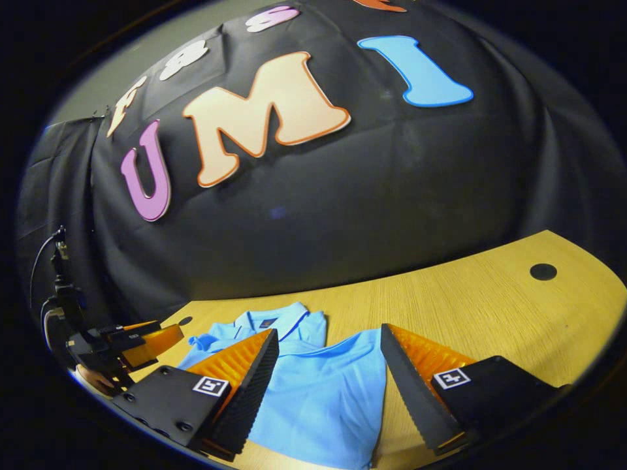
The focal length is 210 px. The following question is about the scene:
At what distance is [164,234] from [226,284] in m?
0.262

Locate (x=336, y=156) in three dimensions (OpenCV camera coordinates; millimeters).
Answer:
(43, -171, 377)

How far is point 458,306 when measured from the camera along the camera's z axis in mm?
244

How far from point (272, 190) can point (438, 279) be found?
38.7 centimetres

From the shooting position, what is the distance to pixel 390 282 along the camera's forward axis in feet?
1.298

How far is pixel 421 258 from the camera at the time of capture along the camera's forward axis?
40.1 centimetres

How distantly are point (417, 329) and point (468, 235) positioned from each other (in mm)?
268

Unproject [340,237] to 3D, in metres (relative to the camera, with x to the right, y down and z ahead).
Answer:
(0.056, 0.005, 0.426)

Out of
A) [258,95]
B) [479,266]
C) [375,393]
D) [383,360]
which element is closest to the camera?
[375,393]

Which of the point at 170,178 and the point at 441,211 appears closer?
the point at 441,211

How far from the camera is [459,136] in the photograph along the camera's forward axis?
0.978ft

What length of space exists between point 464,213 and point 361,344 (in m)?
0.347

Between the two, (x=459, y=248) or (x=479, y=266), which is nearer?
(x=479, y=266)

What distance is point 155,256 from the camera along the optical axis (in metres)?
0.558

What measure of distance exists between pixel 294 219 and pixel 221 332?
33.2 cm

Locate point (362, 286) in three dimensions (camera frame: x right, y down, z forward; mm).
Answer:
(104, 125, 424)

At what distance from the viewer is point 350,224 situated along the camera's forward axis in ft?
1.355

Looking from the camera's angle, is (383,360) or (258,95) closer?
(383,360)

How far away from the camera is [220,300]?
1.927 feet

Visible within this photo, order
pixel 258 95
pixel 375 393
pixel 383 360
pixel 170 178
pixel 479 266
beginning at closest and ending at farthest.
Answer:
pixel 375 393
pixel 383 360
pixel 479 266
pixel 258 95
pixel 170 178

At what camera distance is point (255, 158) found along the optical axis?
40.9cm

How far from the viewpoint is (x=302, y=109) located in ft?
1.198

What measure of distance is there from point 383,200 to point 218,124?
42.9 centimetres
